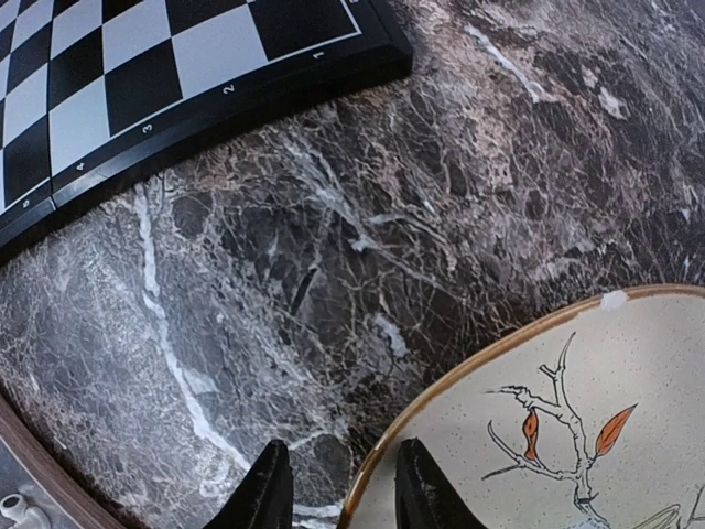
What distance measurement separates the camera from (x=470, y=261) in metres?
0.119

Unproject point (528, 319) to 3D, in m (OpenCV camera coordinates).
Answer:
(0.062, 0.018, 0.116)

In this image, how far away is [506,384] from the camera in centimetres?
11.2

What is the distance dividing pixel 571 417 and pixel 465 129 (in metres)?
0.106

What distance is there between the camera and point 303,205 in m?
0.124

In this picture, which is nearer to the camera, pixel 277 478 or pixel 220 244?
pixel 277 478

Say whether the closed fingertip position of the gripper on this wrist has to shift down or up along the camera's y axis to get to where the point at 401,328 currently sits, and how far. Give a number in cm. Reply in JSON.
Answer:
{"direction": "up", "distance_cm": 3.2}

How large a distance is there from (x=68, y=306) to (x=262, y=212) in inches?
3.65

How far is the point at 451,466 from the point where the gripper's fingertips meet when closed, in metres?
0.040

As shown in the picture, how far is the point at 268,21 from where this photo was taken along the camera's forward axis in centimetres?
11.3

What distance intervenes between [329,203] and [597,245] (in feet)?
0.322

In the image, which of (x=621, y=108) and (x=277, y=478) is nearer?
(x=277, y=478)

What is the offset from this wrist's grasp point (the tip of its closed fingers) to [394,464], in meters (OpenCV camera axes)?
(0.016, 0.010, 0.012)

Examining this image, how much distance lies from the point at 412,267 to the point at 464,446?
0.062 metres

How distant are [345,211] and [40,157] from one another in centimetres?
12.7

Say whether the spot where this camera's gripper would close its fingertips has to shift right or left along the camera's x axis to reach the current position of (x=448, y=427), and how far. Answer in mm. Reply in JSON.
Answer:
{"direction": "right", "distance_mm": 34}

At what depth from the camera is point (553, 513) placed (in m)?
0.098

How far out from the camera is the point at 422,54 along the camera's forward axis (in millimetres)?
125

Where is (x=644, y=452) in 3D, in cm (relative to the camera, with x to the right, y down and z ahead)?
(11.1, 6.9, 9.6)

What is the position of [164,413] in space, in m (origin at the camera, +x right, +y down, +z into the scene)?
(-0.065, 0.055, 0.121)

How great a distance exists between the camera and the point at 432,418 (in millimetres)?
113

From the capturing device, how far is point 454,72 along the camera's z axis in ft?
0.407

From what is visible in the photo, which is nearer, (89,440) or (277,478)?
(277,478)

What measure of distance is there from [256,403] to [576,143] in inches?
5.90

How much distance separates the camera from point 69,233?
129 millimetres
